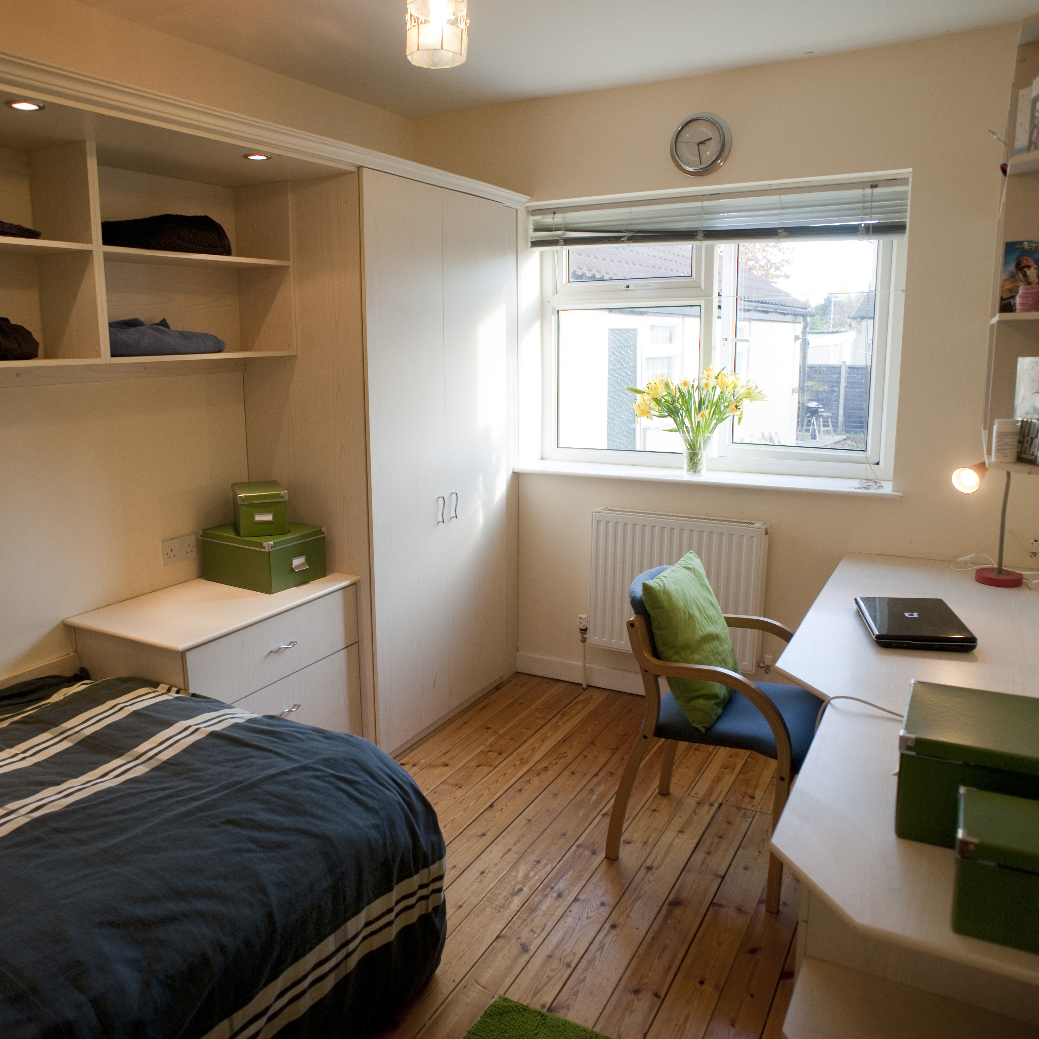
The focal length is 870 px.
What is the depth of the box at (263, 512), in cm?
308.7
